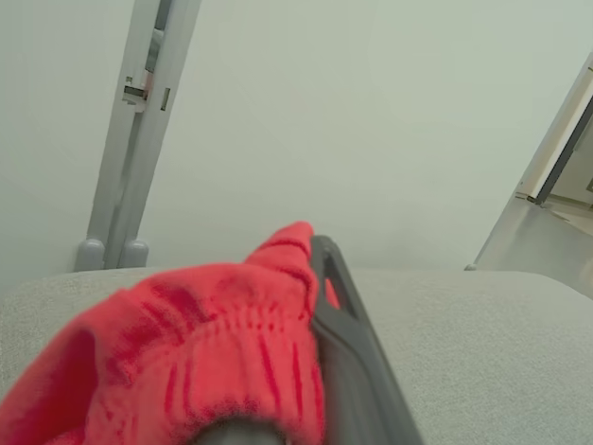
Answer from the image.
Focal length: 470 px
Between the spot at <354, 85> and the spot at <460, 199>, how much farther out is the latter (cm)? Number only.
32.1
How far off is the spot at <163, 178> from whoever took this picture (cm)? Number only.
75.9
Could you estimate how far the spot at <365, 39> is from the camera (cm)? Number only.
81.5
